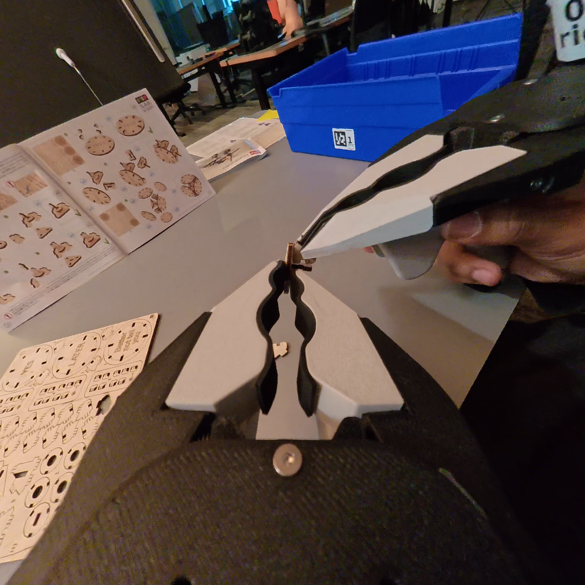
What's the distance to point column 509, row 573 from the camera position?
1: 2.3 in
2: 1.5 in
2
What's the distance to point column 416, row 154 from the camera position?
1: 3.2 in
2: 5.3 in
2
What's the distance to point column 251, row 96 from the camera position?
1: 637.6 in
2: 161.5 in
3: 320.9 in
2
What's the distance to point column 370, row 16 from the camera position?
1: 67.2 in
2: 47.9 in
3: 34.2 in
1
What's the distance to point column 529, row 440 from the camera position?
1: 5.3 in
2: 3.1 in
1
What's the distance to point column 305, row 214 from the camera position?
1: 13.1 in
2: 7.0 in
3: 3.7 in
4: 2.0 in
1
